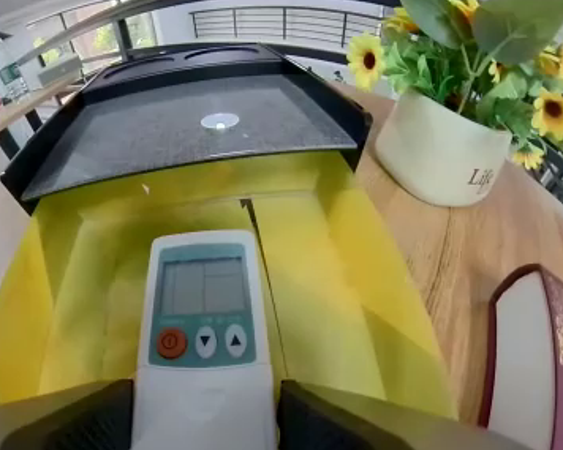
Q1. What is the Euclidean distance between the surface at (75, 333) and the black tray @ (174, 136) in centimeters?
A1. 14.0 cm

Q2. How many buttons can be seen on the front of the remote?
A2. three

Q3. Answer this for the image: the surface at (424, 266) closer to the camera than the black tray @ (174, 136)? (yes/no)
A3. No

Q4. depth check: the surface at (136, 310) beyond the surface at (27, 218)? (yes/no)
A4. No

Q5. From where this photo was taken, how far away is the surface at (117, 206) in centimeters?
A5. 15.2 cm

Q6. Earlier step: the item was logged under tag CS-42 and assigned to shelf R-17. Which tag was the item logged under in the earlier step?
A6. The item was logged under tag CS-42.

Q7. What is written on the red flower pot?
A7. The flower pot is cream-white, not red, and the word that can be read on it is "Life".

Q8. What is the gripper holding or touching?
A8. a white remote control

